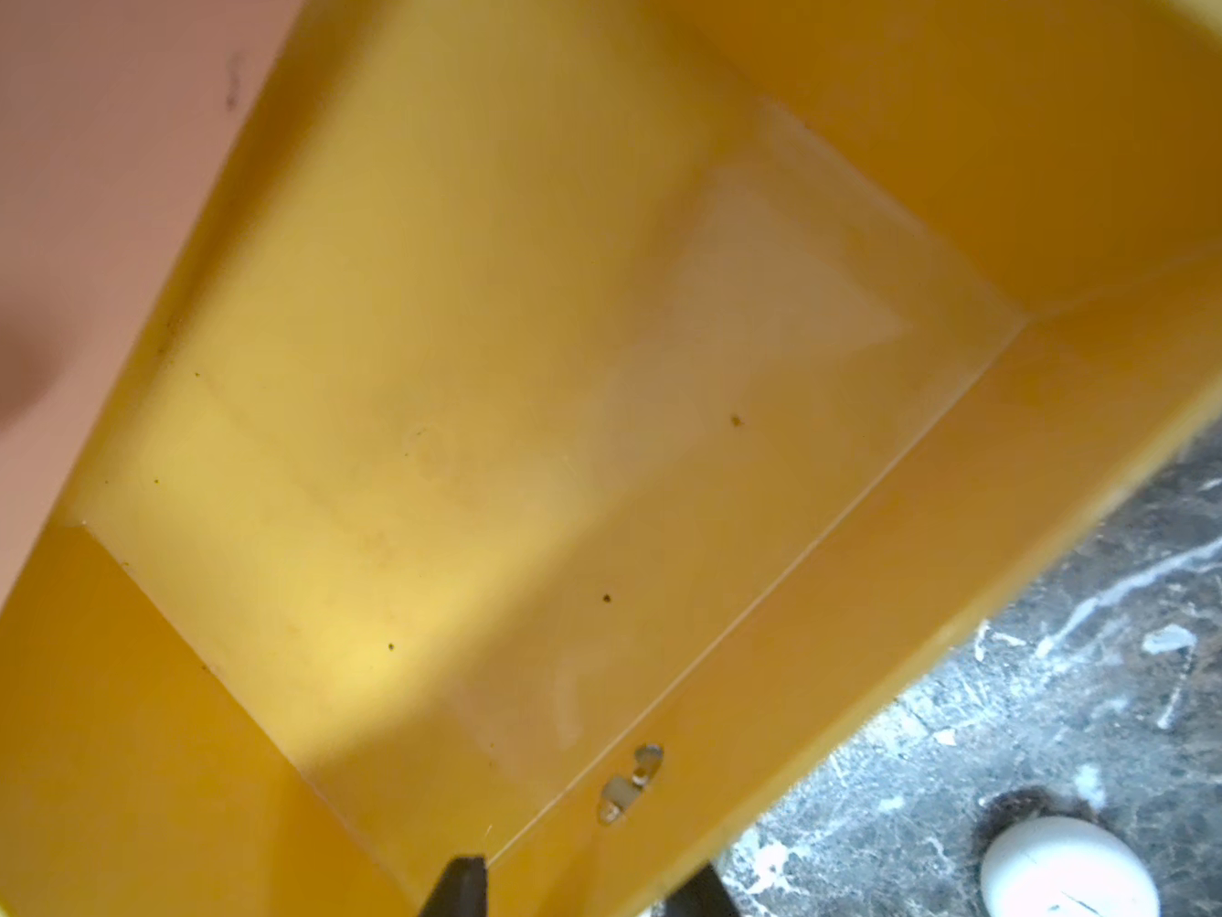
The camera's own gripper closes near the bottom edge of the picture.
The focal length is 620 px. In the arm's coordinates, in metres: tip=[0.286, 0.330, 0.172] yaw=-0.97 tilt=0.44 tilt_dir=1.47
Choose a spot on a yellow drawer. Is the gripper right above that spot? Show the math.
Yellow drawer: at (683, 326)
Where the gripper would land: (573, 895)
Error right in the image ~ 0.002 m
Error up in the image ~ 0.087 m
Image right, in the arm's axes = (cos(yaw), sin(yaw)) = (cos(-0.97), sin(-0.97)) = (0.565, -0.825)
Image up, in the arm's axes = (-sin(yaw), cos(yaw)) = (0.825, 0.565)
Move = error right * image right + error up * image up = 0.002 * (0.565, -0.825) + 0.087 * (0.825, 0.565) = (0.073, 0.048) m
Goal = tip + move = (0.286, 0.330) + (0.073, 0.048) = (0.359, 0.378) m
Distance to move = sqrt(0.073**2 + 0.048**2) = 0.087 m
Lined up (within 0.02 m)? 0.087 >= 0.02, so no
